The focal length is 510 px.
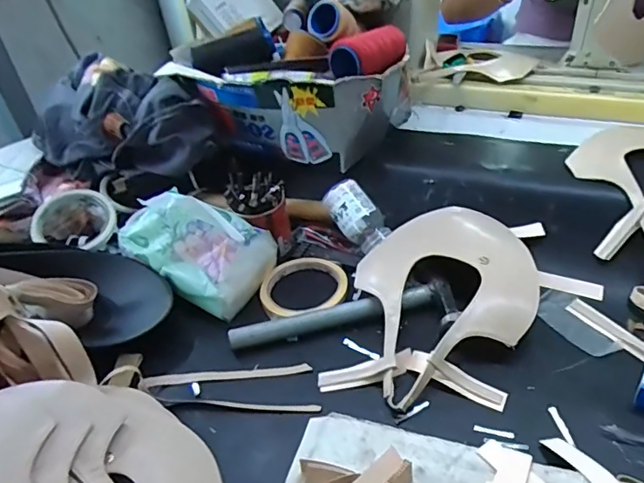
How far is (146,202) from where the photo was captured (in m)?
0.539

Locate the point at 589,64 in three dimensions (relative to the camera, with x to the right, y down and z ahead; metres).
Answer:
(0.389, -0.256, 0.721)

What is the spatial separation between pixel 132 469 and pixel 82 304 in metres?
0.205

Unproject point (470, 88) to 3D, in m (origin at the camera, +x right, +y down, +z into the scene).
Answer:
(0.209, -0.216, 0.708)

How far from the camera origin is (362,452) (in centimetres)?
37.6

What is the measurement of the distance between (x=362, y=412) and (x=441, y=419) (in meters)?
0.067

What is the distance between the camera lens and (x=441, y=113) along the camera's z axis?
2.371 feet

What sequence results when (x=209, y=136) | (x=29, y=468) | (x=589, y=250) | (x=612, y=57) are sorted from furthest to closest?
(x=612, y=57) → (x=209, y=136) → (x=589, y=250) → (x=29, y=468)

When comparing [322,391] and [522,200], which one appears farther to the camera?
[522,200]

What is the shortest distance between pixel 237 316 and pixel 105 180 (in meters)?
0.291

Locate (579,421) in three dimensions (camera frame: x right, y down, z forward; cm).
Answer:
(20.9, 14.6, 40.4)

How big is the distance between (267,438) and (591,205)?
40.4 cm

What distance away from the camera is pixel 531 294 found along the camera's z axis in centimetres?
46.9

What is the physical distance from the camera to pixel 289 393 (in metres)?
0.463

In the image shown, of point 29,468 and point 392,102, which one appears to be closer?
point 29,468

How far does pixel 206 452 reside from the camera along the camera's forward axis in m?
0.394

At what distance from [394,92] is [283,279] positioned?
267 mm

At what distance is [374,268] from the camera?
533 mm

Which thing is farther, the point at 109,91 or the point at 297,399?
the point at 109,91

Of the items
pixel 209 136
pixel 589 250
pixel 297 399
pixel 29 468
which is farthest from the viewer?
pixel 209 136

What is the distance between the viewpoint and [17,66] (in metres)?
0.801

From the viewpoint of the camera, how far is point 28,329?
47.6 cm

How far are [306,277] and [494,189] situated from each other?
0.237 metres
